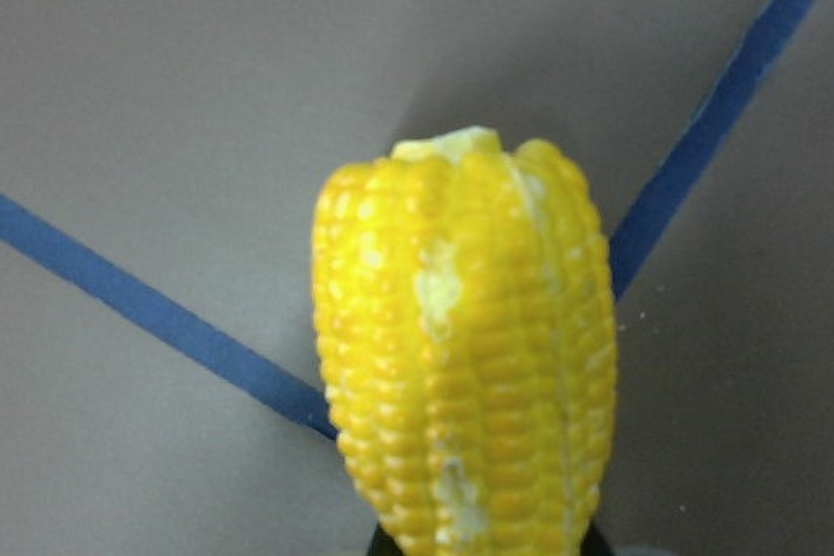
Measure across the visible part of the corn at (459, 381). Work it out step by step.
Real size ≈ 4.6 cm
Opposite edges: (327, 384), (614, 378)
Size in pixels = √((614 − 327)² + (384 − 378)²) = 287 px
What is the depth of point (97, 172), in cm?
18.5
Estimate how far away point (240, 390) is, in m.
0.188
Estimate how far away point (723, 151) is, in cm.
18.1
